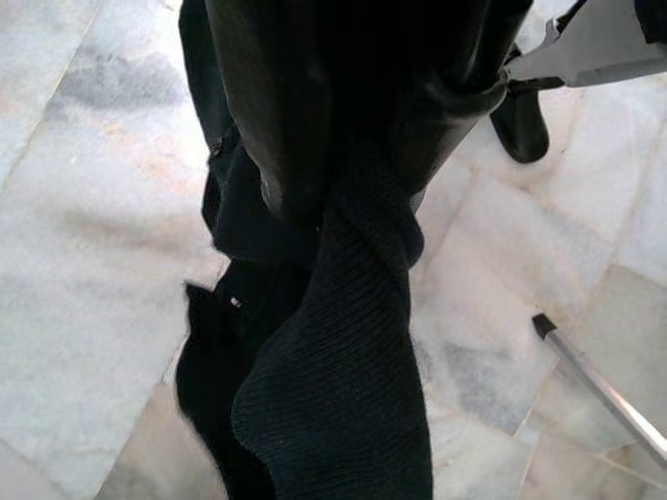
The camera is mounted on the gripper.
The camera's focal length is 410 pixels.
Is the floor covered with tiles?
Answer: Yes, it is tiled.
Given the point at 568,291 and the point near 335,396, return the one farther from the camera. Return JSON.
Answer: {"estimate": "point at 568,291"}
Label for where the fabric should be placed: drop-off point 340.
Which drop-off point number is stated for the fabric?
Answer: The stated drop-off point for the fabric is number 340.
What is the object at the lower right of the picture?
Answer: It is a metallic pole or leg with a black tip, resting on the floor.
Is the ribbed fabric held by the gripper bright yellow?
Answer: No, it is dark, nearly black.
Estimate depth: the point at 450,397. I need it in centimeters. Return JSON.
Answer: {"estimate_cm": 68.3}
